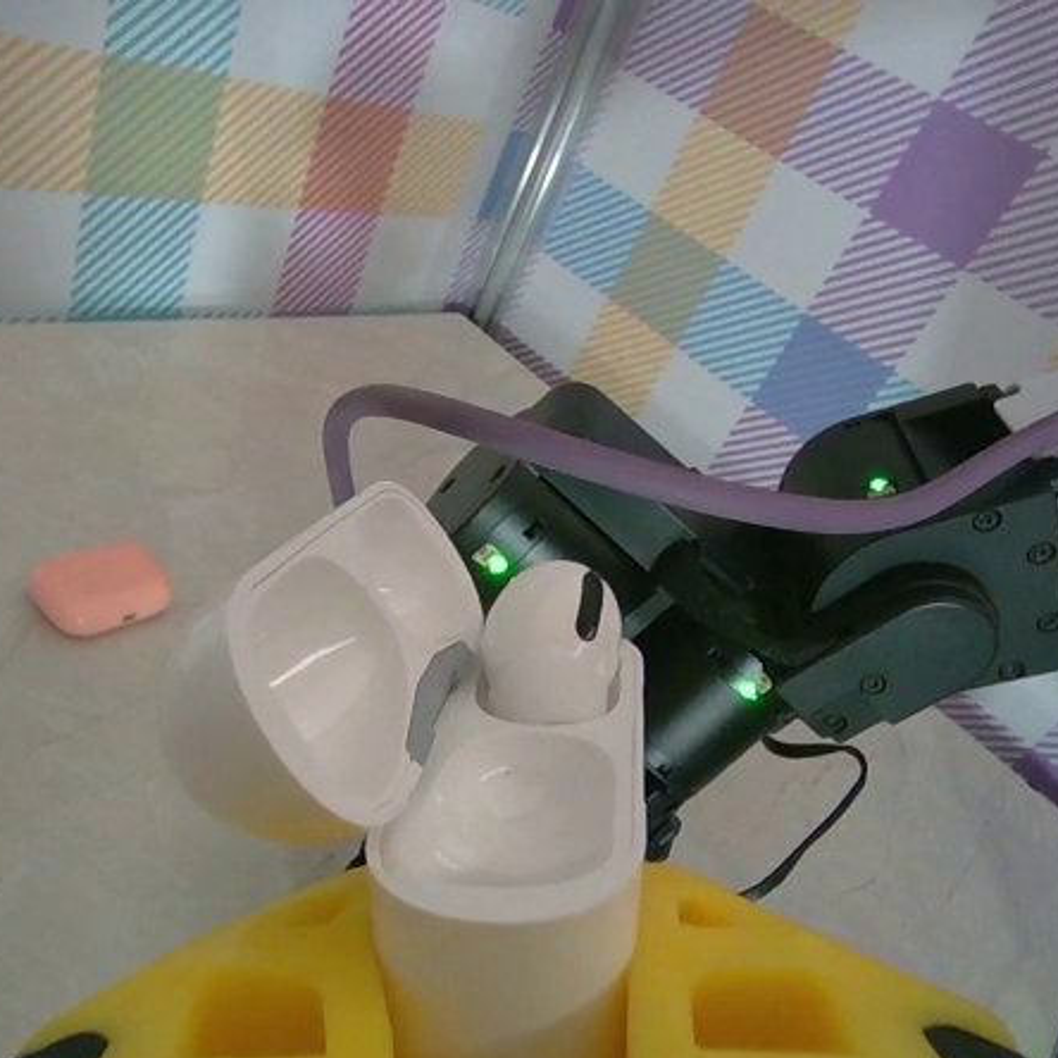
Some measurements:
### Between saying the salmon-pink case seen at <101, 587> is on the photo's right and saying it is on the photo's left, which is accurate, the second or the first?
The second

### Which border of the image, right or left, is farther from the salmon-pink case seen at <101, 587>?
Right

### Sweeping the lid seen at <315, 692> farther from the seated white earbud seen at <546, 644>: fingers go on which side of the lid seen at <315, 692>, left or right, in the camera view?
Right

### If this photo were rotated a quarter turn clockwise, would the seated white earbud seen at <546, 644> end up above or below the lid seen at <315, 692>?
Below

